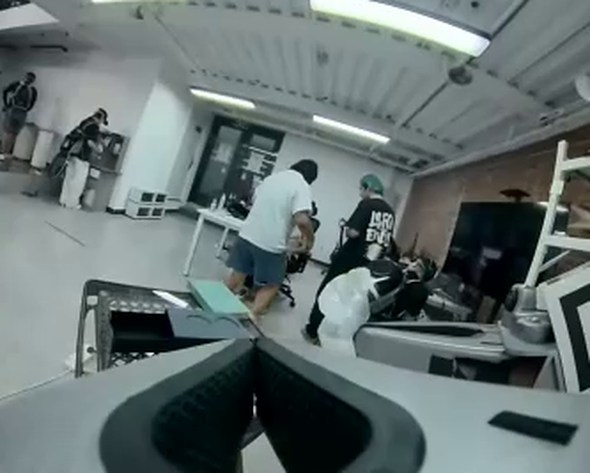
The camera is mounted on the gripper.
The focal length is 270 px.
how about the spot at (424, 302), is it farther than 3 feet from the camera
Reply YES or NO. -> YES.
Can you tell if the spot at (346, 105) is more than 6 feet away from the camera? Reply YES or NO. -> YES.
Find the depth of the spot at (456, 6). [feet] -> The camera sees the spot at (456, 6) at a depth of 4.9 feet.
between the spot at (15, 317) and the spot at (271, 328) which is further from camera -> In terms of distance to the camera, between the spot at (15, 317) and the spot at (271, 328) the larger belongs to the spot at (271, 328).
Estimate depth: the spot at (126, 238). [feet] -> Measured from the camera, the spot at (126, 238) is 10.2 feet away.
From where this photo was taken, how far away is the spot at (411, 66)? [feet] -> The distance from the camera to the spot at (411, 66) is 7.3 feet.
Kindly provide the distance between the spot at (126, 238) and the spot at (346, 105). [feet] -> The direct distance between the spot at (126, 238) and the spot at (346, 105) works out to 12.8 feet.
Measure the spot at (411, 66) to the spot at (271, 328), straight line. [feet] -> Measured point to point, the spot at (411, 66) and the spot at (271, 328) are 9.2 feet apart.
